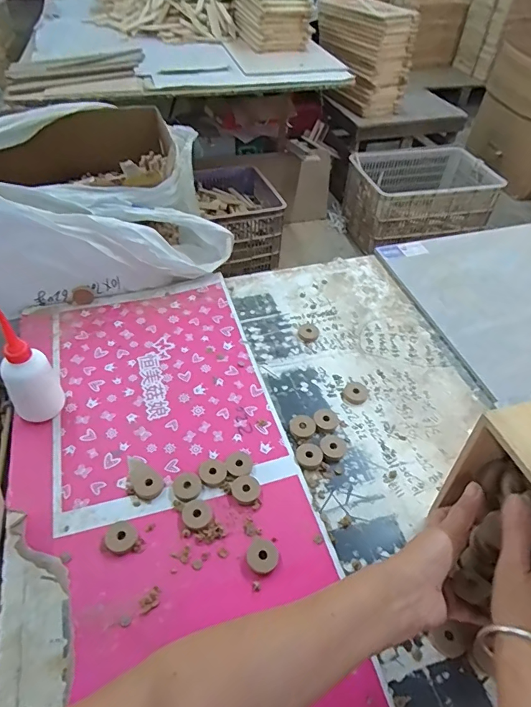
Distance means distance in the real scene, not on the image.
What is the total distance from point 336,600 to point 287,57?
5.963 feet

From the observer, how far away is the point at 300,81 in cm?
153.0

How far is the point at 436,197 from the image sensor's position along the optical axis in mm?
1820

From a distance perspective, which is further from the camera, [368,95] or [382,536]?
[368,95]

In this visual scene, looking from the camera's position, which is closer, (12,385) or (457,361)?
(12,385)

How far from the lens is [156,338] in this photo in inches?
27.85

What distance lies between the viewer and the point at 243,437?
59.1 centimetres

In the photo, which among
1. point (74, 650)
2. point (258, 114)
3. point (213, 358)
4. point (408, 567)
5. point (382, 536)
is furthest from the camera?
point (258, 114)

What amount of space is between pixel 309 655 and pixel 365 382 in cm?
41.5

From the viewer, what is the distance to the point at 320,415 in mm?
619

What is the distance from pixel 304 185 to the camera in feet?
6.514

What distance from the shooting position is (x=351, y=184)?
202.5 cm

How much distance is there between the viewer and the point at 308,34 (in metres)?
1.690

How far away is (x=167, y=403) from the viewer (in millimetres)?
622

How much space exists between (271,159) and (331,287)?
1345mm

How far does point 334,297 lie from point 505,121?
2082mm

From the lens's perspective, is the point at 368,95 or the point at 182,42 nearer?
the point at 182,42

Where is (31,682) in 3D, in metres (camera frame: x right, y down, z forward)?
(-0.217, 0.305, 0.388)

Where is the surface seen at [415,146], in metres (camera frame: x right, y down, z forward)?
(0.698, -0.963, 2.096)

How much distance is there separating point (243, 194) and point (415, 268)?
3.962 ft

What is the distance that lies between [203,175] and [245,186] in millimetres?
185

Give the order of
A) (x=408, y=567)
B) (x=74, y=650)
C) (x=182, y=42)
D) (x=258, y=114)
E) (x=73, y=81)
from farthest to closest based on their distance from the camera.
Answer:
(x=258, y=114) > (x=182, y=42) > (x=73, y=81) > (x=74, y=650) > (x=408, y=567)

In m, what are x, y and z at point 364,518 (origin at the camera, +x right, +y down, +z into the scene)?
(0.120, 0.201, 0.529)
